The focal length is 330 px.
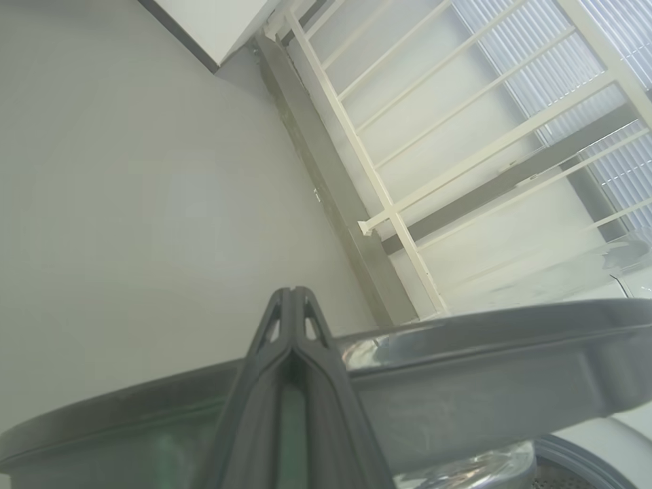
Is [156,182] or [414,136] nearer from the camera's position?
[156,182]

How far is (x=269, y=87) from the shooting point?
60.99 inches

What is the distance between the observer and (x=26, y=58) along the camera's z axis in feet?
2.40

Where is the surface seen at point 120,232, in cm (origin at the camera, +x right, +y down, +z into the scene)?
(-44.3, -2.6, 68.8)

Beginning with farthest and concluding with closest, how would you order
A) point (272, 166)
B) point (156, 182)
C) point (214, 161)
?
point (272, 166) → point (214, 161) → point (156, 182)

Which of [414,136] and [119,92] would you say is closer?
[119,92]

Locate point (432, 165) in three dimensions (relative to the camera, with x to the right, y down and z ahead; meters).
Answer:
(0.420, -0.307, 1.336)

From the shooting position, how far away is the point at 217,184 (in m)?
0.99

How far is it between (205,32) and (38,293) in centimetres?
112.1

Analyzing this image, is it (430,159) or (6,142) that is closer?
(6,142)

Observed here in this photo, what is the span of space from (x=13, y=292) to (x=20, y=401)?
17.7 centimetres

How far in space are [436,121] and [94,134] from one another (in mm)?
1141

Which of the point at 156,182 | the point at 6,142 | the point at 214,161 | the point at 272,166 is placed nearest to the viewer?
the point at 6,142

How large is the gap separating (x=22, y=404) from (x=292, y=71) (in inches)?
65.63

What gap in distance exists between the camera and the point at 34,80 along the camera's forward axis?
722 mm

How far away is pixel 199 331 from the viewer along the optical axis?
702 mm

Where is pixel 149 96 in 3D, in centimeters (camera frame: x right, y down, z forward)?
(-53.2, -45.0, 97.9)

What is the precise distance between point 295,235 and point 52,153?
0.71 meters

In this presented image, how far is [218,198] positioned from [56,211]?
0.42 meters

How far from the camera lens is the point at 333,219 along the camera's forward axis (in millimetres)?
1321

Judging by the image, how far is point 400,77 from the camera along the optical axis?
4.436 ft

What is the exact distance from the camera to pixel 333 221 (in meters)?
1.34

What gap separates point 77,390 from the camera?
49.0 cm
